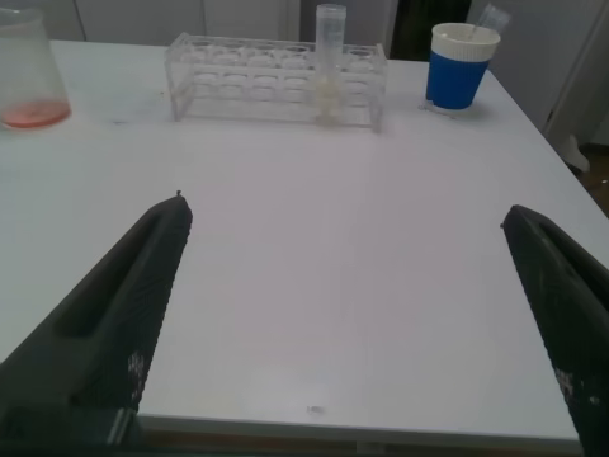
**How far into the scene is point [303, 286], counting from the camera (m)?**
0.294 metres.

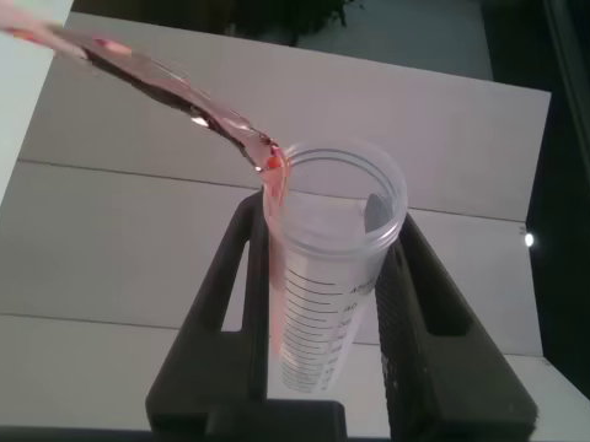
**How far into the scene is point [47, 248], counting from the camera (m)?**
0.957 metres.

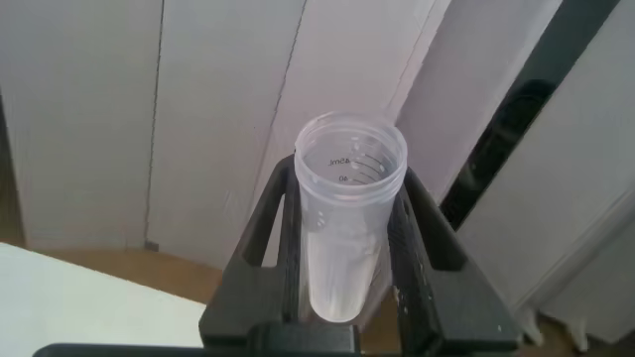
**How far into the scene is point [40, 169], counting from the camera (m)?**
1.064 metres.

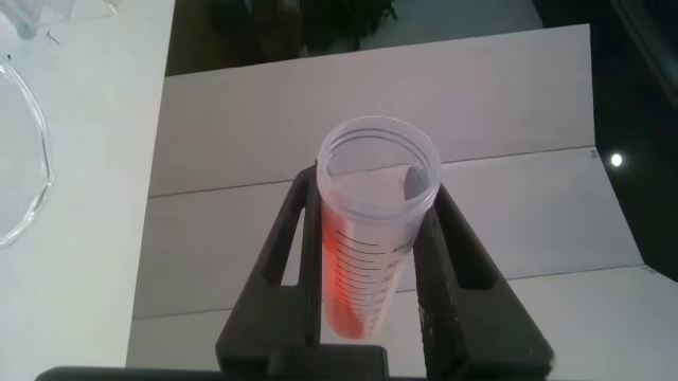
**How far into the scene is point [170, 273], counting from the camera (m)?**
1.067 metres.

